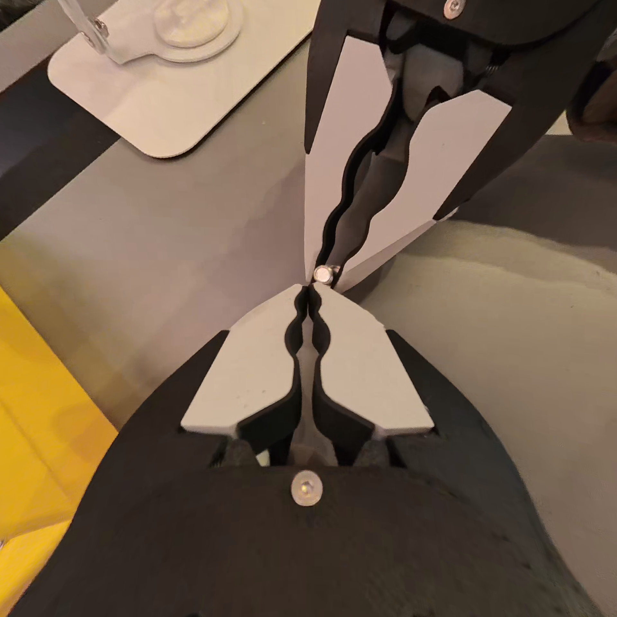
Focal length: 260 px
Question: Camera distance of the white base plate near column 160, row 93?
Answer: Depth: 20.7 centimetres.

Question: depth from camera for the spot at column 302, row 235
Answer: About 17.8 centimetres from the camera.

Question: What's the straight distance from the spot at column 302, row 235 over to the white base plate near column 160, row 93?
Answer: Roughly 16.9 centimetres.

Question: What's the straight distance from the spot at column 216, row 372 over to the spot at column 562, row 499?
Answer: Close to 19.0 centimetres.

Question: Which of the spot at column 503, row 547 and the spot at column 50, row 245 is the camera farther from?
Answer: The spot at column 50, row 245 sits farther back.

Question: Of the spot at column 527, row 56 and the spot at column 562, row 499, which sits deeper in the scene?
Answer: The spot at column 562, row 499 is deeper.

